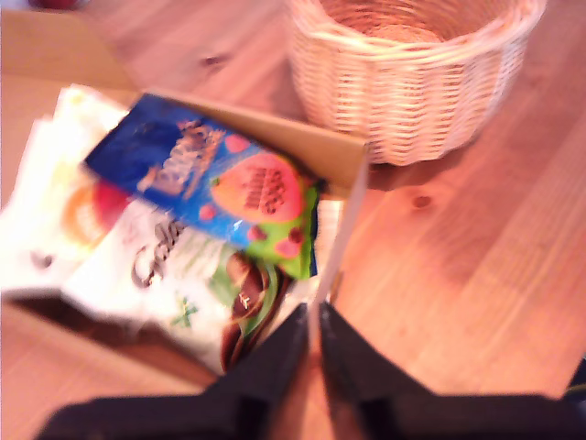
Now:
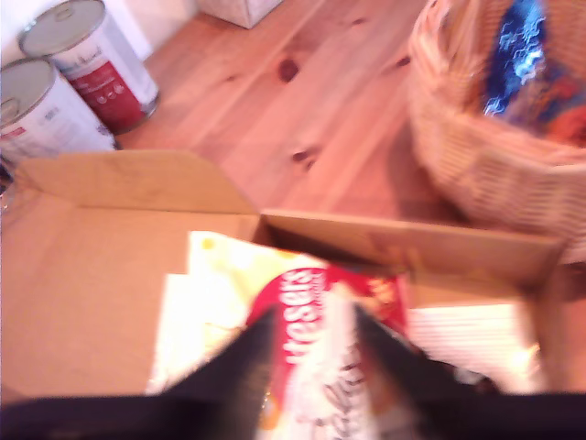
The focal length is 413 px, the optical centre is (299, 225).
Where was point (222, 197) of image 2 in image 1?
[109, 68]
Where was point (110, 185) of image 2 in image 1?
[16, 44]
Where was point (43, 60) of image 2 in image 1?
out of view
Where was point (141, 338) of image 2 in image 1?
[18, 176]
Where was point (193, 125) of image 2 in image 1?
[122, 18]
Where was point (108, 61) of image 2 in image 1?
out of view
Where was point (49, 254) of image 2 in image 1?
out of view
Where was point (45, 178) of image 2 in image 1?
out of view
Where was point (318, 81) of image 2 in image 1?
out of view
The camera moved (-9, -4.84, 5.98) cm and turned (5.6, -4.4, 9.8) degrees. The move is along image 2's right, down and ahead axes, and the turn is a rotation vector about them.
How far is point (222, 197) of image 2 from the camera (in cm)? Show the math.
Match in image 1: (109, 68)
Lens distortion: small
Corrected for the turn = (109, 68) rotated by (-5.6, 4.4, -9.8) degrees = (132, 146)
Shift in x = 132 - 222 = -90 px
Pixels from centre = 132 - 299 = -167 px
Depth = (focal length × move right - pixels from centre × move ahead) / shift = (413 × (-9) - (-167) × 5.98) / (-90) = (-3717 - (-998.66)) / (-90) = -2718.34 / (-90) = 30.2 cm
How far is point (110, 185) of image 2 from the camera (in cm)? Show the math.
Match in image 1: (16, 44)
Lens distortion: small
Corrected for the turn = (16, 44) rotated by (-5.6, 4.4, -9.8) degrees = (47, 141)
Shift in x = 47 - 110 = -63 px
Pixels from centre = 47 - 299 = -252 px
Depth = (focal length × move right - pixels from centre × move ahead) / shift = (413 × (-9) - (-252) × 5.98) / (-63) = (-3717 - (-1506.96)) / (-63) = -2210.04 / (-63) = 35.1 cm
